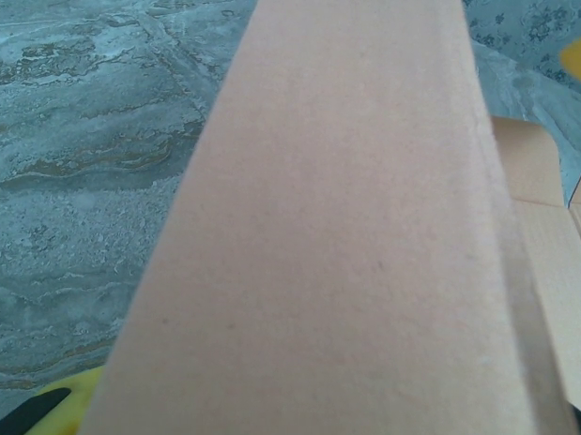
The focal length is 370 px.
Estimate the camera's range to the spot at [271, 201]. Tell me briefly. About 4.4 centimetres.
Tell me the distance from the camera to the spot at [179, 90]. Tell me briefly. The spot at [179, 90] sits about 28.0 centimetres away.
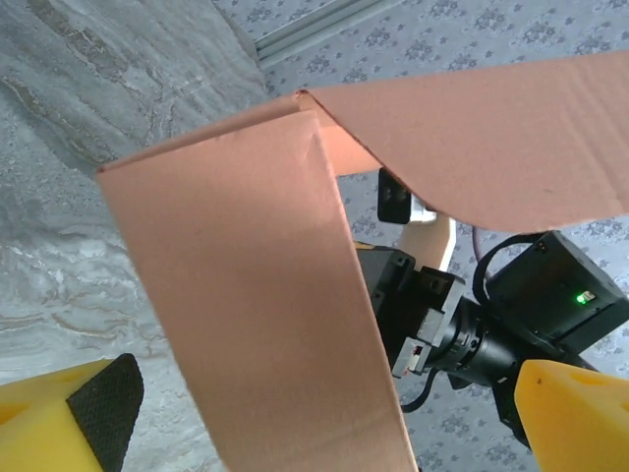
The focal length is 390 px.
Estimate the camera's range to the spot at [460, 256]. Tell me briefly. About 68.2 centimetres.
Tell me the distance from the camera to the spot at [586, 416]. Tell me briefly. The spot at [586, 416] sits about 6.8 centimetres away.
